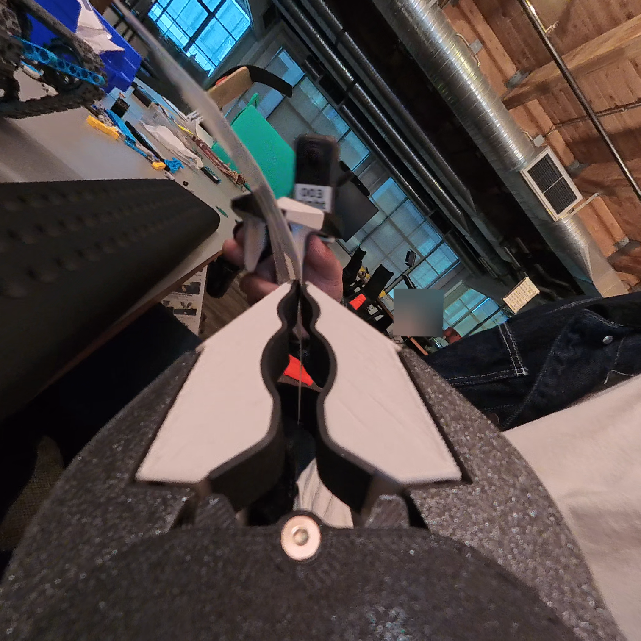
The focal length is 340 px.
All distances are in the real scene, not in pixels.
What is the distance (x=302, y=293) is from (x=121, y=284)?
0.143 metres

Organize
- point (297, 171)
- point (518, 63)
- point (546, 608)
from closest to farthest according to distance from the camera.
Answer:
point (546, 608), point (297, 171), point (518, 63)

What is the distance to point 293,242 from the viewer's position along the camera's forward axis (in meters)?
0.139

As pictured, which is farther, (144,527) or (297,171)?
(297,171)

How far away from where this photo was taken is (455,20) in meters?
3.618

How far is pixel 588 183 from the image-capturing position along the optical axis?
12.655ft

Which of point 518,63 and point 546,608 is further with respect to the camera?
point 518,63

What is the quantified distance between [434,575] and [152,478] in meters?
0.050

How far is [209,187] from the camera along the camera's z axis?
83.1cm

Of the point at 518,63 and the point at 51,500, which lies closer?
the point at 51,500

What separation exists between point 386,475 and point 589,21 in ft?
14.087

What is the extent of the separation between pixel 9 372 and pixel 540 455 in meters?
0.339

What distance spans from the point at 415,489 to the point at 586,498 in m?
0.252

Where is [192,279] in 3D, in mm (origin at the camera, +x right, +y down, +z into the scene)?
(-370, -117, 947)

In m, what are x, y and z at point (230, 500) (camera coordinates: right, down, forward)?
(-0.018, 0.036, 0.067)

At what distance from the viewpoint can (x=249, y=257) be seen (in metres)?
0.270

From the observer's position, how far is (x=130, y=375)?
0.317 metres

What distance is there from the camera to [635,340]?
1.021 ft

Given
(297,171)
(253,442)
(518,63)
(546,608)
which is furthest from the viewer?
(518,63)

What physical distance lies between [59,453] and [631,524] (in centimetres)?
37.7

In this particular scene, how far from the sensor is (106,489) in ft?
0.196

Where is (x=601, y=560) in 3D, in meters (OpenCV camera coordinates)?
(0.167, 0.144, 0.216)

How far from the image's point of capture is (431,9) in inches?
120.07
